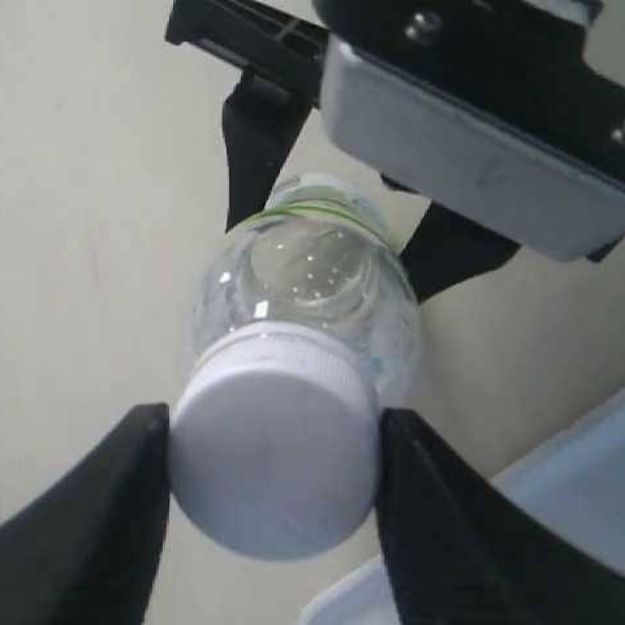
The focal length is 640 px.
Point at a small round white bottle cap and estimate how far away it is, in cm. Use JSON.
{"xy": [259, 419], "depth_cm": 10.9}
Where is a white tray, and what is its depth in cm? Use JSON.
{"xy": [607, 485], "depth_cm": 27.9}
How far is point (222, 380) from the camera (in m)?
0.110
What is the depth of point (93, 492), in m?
0.087
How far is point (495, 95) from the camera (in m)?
0.117
